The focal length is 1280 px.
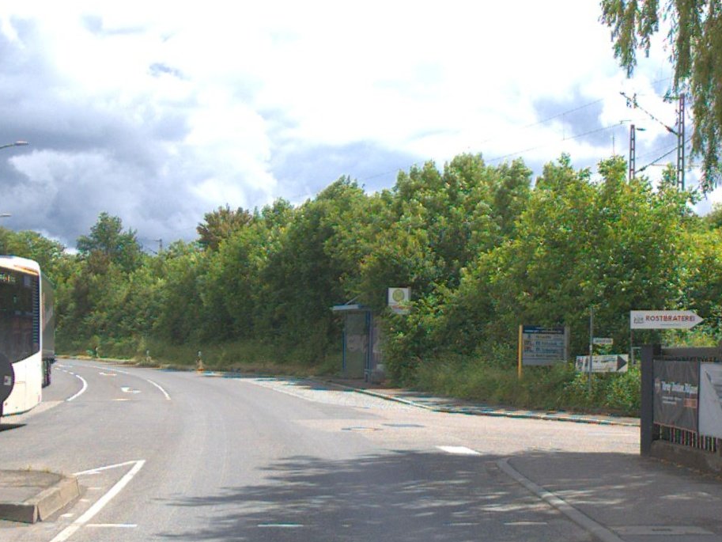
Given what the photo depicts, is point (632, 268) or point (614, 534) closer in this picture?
point (614, 534)

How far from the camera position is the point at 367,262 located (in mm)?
47883

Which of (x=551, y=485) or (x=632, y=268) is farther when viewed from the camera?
(x=632, y=268)

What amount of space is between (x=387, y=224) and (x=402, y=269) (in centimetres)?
447

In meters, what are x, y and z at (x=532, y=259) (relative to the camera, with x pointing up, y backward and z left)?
(0.30, -36.70, -4.94)

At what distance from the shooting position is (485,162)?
5215 cm

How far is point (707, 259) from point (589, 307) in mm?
3719

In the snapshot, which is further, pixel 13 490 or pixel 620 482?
pixel 620 482

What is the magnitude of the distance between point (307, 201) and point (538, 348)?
30.3m

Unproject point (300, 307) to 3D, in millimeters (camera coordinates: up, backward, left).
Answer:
(-1699, -62055, 2927)

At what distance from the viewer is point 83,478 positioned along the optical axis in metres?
13.9

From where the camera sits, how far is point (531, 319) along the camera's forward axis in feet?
124

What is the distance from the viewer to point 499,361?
1525 inches

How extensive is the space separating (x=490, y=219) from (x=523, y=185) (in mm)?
1797

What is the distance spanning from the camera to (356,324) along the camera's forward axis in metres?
53.9

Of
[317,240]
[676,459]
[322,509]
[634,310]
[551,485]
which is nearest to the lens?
[322,509]

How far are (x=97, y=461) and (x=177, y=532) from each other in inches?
254

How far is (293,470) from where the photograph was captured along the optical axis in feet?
50.4

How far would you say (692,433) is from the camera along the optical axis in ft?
51.0

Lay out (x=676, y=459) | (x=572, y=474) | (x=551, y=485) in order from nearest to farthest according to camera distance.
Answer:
1. (x=551, y=485)
2. (x=572, y=474)
3. (x=676, y=459)

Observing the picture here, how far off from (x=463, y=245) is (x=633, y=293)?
1259cm

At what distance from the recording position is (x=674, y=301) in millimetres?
35979

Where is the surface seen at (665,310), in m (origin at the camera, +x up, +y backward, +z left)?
(-0.98, -33.38, -7.99)
